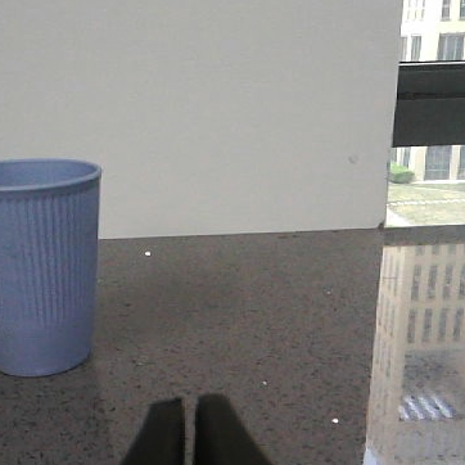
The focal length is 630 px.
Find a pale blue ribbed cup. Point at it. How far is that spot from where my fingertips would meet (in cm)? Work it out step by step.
Where the fingertips would meet: pixel (197, 443), depth: about 11.7 cm
Pale blue ribbed cup: pixel (25, 215), depth: about 29.7 cm
Ahead = object depth - fingertip depth = 29.7 - 11.7 = 18.0 cm
Right of the fingertips: about -8.0 cm
Down from the fingertips: about -5.9 cm
Straight-line distance = sqrt(ahead^2 + right^2 + down^2) = sqrt(18.0^2 + (-8.0)^2 + (-5.9)^2) = 20.6 cm
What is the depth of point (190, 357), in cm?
36.0
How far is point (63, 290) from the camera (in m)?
0.324
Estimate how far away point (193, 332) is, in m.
0.392
